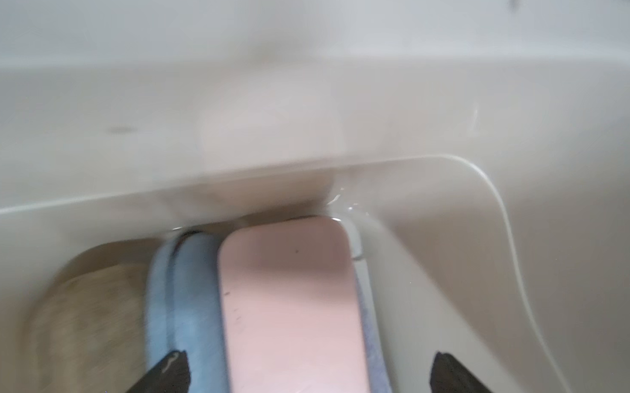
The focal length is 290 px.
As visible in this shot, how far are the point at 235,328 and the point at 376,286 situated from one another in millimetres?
108

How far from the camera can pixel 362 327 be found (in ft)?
0.48

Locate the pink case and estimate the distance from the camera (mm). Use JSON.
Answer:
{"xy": [293, 321], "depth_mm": 138}

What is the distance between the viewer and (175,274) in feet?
0.43

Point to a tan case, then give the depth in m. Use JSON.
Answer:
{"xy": [87, 313], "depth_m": 0.125}

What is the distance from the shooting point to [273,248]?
0.462 ft

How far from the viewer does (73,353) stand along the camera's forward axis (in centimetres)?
11.8

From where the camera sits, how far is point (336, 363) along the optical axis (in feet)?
0.46

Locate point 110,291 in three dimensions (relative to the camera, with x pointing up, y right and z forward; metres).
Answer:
(-0.042, -0.096, 0.133)

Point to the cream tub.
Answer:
(540,123)

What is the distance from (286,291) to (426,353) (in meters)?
0.09

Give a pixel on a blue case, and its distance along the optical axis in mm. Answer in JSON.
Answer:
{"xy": [187, 300], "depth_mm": 130}

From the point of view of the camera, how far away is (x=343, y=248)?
0.15 metres

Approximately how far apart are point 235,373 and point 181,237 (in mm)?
66

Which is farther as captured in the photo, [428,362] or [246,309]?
[428,362]

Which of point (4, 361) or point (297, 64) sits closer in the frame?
point (297, 64)

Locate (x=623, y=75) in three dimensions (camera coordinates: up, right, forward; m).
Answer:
(0.020, 0.055, 0.052)

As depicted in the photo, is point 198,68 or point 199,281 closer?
point 198,68

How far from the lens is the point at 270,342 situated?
13.5cm

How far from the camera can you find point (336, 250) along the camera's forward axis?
147mm
